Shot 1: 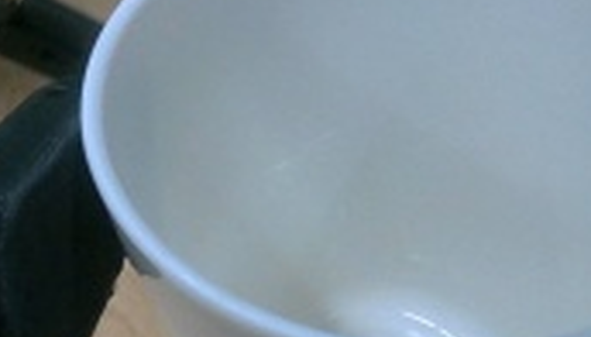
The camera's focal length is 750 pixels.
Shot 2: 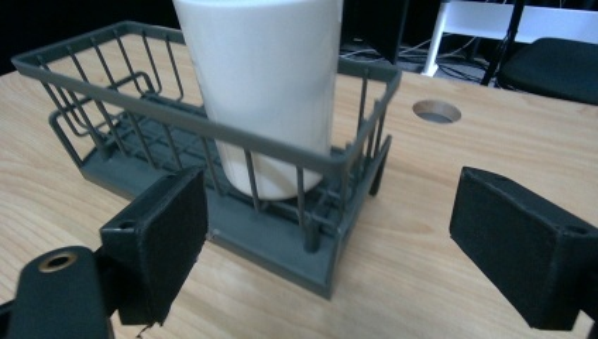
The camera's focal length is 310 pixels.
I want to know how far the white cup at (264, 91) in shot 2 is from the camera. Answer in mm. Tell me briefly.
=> About 122 mm from the camera.
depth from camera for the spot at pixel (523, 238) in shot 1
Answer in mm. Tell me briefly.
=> 125 mm.
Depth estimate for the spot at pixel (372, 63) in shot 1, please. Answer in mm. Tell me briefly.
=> 119 mm from the camera.
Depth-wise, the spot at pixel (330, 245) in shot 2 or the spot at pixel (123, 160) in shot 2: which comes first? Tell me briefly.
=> The spot at pixel (330, 245) in shot 2 is nearer the lens.
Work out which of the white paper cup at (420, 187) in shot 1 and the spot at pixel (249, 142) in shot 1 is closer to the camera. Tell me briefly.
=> The spot at pixel (249, 142) in shot 1 is closest.
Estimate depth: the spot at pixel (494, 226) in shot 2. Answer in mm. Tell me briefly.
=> That's 76 mm.
